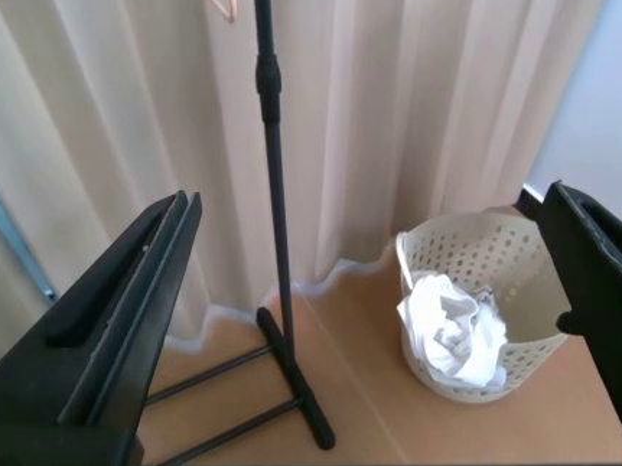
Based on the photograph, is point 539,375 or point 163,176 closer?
point 163,176

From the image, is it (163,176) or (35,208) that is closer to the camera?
(35,208)

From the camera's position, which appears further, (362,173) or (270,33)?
(362,173)

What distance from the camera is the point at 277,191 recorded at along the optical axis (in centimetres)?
76.1

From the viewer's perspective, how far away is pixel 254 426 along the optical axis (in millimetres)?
1115

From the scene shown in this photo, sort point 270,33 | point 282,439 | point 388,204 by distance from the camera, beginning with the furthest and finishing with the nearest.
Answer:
1. point 388,204
2. point 282,439
3. point 270,33

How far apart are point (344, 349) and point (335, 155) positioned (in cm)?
52.4

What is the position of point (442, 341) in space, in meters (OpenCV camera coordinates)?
(0.256, 0.210, 0.912)

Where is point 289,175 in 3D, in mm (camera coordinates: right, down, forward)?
(-48, -134, 1087)

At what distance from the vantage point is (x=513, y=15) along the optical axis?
1.042 meters

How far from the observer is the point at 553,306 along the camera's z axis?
3.569 ft

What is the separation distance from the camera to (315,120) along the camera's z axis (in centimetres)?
98.1

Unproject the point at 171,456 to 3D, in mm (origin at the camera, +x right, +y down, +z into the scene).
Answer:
(-313, 502, 1083)

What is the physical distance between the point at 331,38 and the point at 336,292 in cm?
76.1

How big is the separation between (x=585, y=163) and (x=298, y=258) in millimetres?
877

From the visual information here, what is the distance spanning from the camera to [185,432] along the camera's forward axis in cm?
112.1

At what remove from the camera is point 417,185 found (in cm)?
131.4

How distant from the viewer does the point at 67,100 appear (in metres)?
0.738

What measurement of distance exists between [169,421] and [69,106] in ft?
2.479

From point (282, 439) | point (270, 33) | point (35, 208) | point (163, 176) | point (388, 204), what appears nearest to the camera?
point (270, 33)

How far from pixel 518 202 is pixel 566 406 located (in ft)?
2.331

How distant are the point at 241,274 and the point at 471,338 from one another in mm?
577

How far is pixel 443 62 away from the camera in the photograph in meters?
1.043
